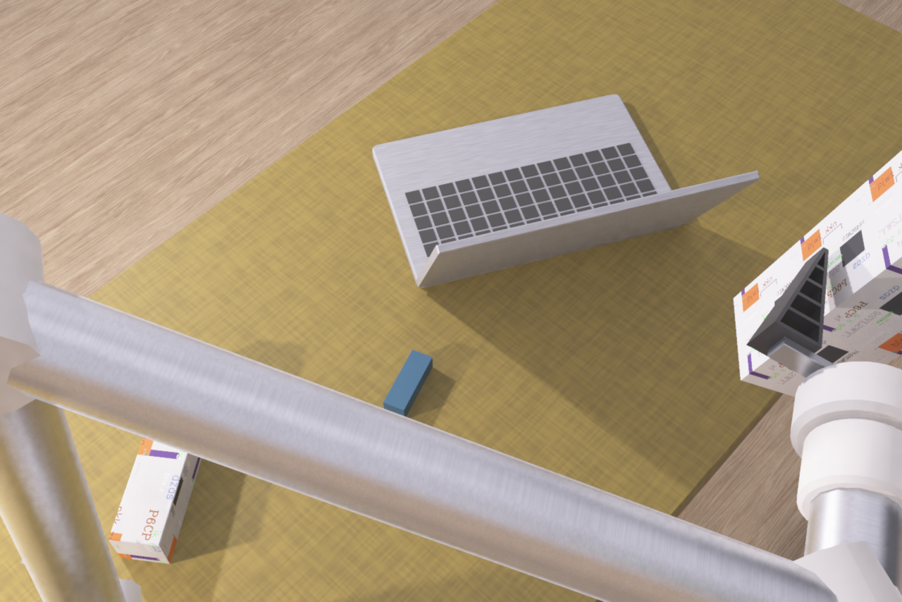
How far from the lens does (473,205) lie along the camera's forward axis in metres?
1.128

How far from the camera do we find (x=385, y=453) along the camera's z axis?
456 millimetres

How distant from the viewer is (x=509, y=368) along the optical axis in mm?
1022

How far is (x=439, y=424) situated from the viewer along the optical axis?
38.85 inches

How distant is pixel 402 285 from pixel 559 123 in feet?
0.929

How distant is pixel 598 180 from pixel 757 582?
716 millimetres

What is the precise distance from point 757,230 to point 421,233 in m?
0.360

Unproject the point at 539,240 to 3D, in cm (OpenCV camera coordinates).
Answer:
(8.2, -5.6, 96.5)

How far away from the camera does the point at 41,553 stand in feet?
1.940

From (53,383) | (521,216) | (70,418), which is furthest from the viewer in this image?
(521,216)

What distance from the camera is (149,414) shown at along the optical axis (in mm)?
443

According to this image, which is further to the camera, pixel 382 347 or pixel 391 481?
pixel 382 347

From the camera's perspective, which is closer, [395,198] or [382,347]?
[382,347]

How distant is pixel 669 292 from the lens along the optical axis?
1.074m

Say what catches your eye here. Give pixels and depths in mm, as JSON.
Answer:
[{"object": "block", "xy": [409, 383], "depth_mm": 992}]

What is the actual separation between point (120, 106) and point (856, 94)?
4.986 ft

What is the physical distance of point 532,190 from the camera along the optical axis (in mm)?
1141

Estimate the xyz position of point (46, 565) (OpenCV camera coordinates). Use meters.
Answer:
(-0.234, 0.153, 0.604)
